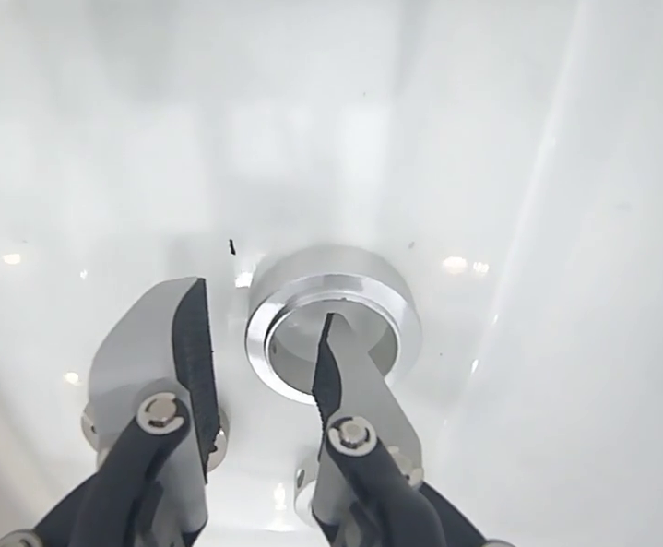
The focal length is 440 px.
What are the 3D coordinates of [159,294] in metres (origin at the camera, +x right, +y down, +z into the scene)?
(-0.044, 0.005, 0.109)

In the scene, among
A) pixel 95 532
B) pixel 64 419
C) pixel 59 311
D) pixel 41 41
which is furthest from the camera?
pixel 64 419

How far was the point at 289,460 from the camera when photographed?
0.572ft

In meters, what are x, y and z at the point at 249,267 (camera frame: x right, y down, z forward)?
(-0.023, -0.002, 0.126)

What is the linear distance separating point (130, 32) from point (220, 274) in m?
0.062

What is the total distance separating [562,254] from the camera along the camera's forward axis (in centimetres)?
13.1

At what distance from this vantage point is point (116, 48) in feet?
0.312

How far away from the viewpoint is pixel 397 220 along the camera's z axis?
0.402ft

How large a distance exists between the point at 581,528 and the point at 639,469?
0.157 ft

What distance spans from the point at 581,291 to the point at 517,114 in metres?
0.057

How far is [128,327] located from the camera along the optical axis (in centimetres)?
10.0

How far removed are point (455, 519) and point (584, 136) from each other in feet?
0.299

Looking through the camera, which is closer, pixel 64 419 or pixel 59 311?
pixel 59 311

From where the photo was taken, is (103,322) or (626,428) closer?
(103,322)

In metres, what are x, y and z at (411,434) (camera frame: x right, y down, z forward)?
(0.017, 0.034, 0.095)

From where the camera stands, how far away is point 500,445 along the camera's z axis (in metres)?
0.175

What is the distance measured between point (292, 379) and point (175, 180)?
6.7 centimetres

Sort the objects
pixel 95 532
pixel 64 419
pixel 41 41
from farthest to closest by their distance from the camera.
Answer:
1. pixel 64 419
2. pixel 41 41
3. pixel 95 532

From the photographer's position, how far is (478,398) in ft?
0.525

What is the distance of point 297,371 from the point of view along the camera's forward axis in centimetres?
13.7

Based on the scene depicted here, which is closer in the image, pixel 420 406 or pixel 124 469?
pixel 124 469

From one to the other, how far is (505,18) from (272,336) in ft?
0.301

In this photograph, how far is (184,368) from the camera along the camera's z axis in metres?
0.099
